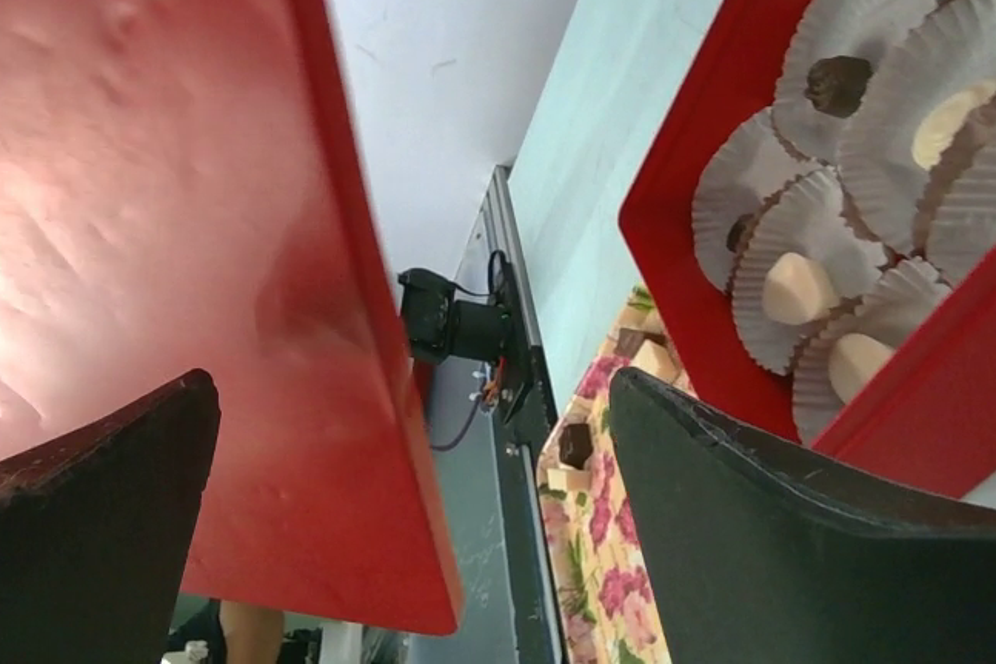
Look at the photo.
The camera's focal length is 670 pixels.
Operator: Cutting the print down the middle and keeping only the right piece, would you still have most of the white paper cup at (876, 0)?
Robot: yes
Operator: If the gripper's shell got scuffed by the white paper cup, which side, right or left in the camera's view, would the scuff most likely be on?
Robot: right
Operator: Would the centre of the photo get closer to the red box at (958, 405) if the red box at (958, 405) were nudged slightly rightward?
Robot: no
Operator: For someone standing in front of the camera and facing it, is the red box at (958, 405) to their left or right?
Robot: left
